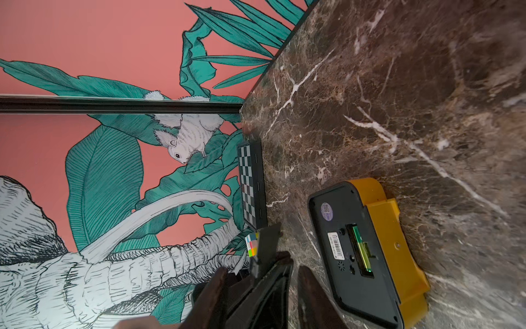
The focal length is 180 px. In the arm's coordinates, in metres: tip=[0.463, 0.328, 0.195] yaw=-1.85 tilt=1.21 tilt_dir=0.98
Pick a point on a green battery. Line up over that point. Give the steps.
Green battery: at (362, 250)
Where the gripper would land: (454, 218)
Gap right in the picture ≈ -0.060 m
Gap up in the picture ≈ -0.056 m
Picture right, in the arm's axes = (cos(yaw), sin(yaw)) = (cos(-1.85), sin(-1.85)) = (-0.276, -0.961)
Picture up, in the arm's axes = (-sin(yaw), cos(yaw)) = (0.961, -0.276)
Move = gap right × picture right + gap up × picture up = -0.060 × (-0.276, -0.961) + (-0.056) × (0.961, -0.276) = (-0.037, 0.073) m
Target = tip + move = (0.463, 0.328) + (-0.037, 0.073) = (0.426, 0.401) m
Distance to move = √((-0.037)² + 0.073²) = 0.082 m
Lined up before the move (within 0.02 m)? 0.082 ≥ 0.02, so no
